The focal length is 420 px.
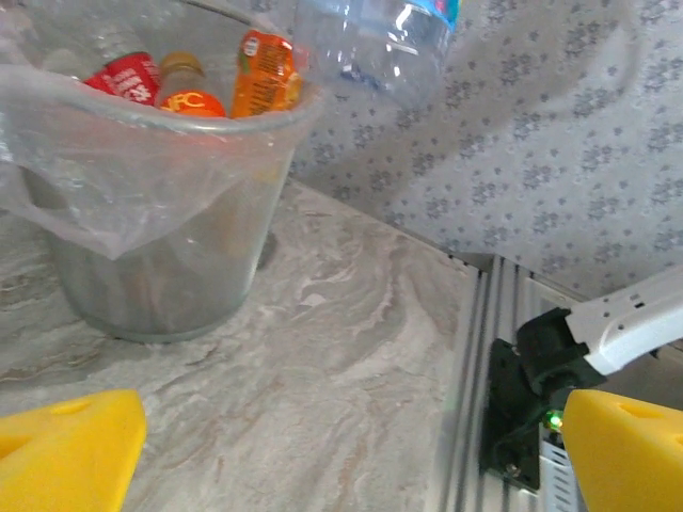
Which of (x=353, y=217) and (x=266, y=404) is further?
(x=353, y=217)

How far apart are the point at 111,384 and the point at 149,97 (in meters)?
0.276

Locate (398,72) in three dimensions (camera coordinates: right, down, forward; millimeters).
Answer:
(24, -86, 193)

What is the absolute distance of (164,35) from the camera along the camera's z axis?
437 millimetres

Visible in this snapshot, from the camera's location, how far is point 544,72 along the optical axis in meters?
0.592

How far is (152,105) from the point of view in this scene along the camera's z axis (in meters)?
0.384

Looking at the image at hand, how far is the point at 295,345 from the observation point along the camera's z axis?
50.1 centimetres

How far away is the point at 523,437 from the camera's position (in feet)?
1.612

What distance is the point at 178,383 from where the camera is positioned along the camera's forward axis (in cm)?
42.5

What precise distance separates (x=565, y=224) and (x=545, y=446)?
0.370 m

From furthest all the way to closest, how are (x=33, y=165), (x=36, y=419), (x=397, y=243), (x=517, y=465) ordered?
1. (x=397, y=243)
2. (x=517, y=465)
3. (x=33, y=165)
4. (x=36, y=419)

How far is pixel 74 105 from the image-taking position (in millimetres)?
228

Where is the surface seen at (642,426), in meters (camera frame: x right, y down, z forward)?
(0.051, 0.029, 0.071)

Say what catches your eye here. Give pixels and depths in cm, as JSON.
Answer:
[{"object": "bin", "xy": [140, 224], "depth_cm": 30.0}, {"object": "held bottle", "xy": [374, 44], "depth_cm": 18.8}]

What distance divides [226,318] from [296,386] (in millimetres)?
116

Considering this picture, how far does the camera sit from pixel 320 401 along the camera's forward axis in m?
0.459

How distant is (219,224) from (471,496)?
0.377m

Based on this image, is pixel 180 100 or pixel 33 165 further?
pixel 180 100
